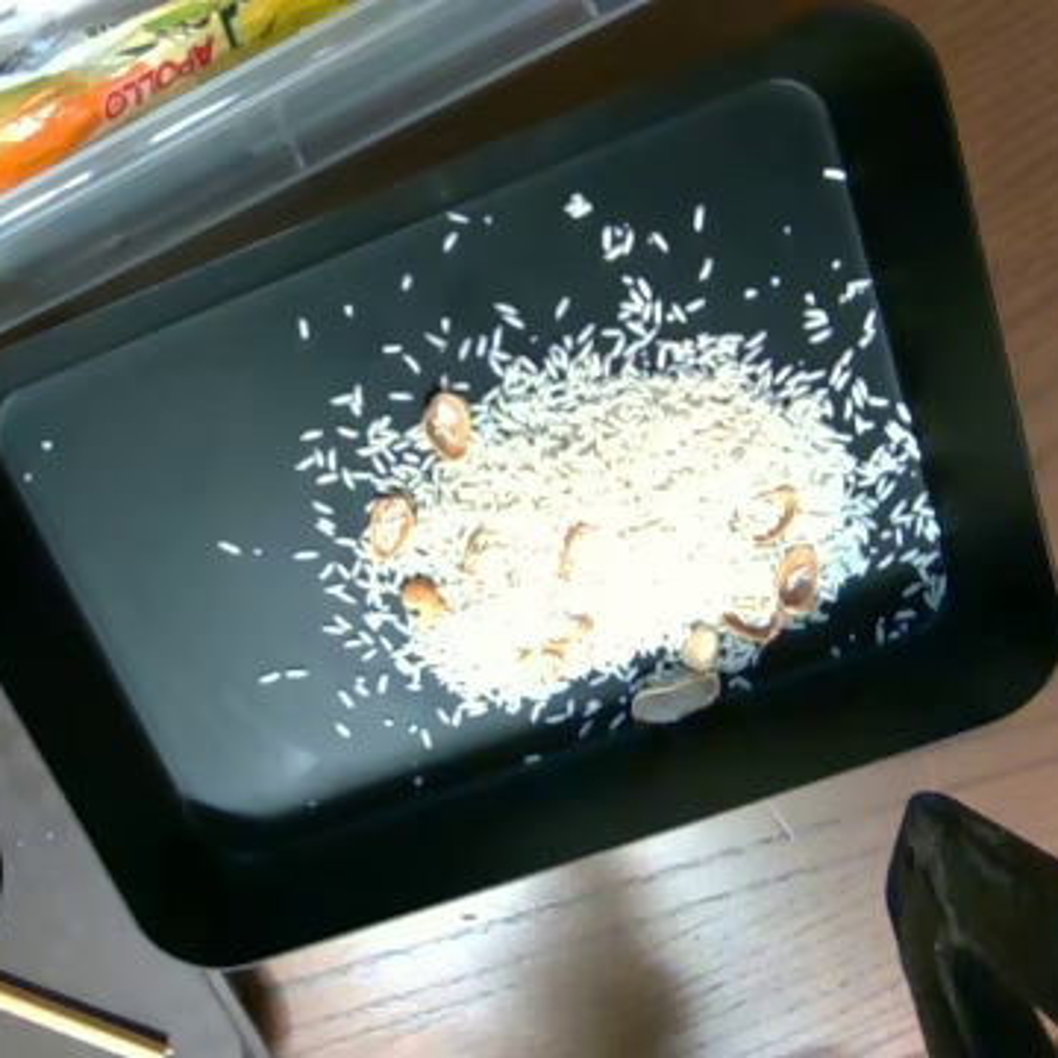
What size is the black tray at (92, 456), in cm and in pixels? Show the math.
Actual size ≈ 27.3 cm
Edges: (27, 723), (997, 329)
Apparent size = sqrt((997 - 27)^2 + (723 - 329)^2) = 1047 px
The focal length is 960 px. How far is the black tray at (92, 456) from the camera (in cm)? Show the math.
Distance from the camera = focal length * actual size / apparent size = 960 * 27.3 / 1047 = 25.0 cm
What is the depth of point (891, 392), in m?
0.269
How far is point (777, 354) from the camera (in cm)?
26.6
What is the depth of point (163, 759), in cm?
30.6
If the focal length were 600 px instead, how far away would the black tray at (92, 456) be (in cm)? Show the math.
Distance from the camera = focal length * actual size / apparent size = 600 * 27.3 / 1047 = 15.6 cm
